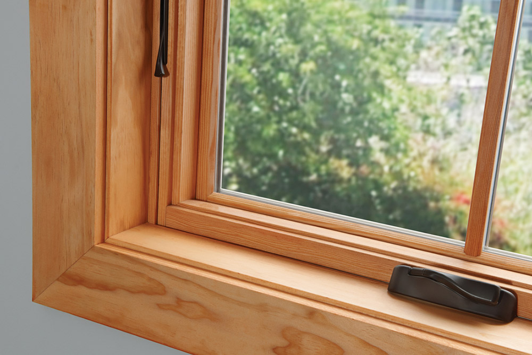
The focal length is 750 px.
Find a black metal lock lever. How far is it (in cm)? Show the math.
Position in the image: (454, 291)
Endpoints: (392, 277), (516, 307)
Size in pixels = √((516 − 392)² + (307 − 277)²) = 128 px
Real size ≈ 13.0 cm
Distance from the camera = focal length × real size ÷ size in pixels = 750 × 13.0 ÷ 128 = 76.2 cm
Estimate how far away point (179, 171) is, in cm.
91.8
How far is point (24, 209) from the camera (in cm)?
94.9
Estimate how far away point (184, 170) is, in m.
0.925
